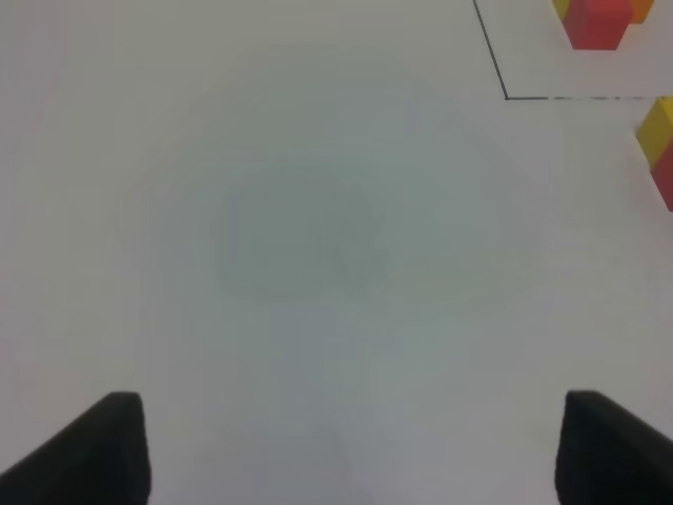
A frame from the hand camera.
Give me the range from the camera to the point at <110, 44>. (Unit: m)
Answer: I'd say 0.513 m.
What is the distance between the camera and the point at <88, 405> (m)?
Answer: 0.339 m from the camera.
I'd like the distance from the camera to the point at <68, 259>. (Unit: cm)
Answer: Estimated at 39.1 cm.
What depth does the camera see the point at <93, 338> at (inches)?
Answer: Estimated at 14.2 in.
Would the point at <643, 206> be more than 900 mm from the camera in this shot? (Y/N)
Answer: N
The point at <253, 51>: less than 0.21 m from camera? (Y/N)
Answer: N
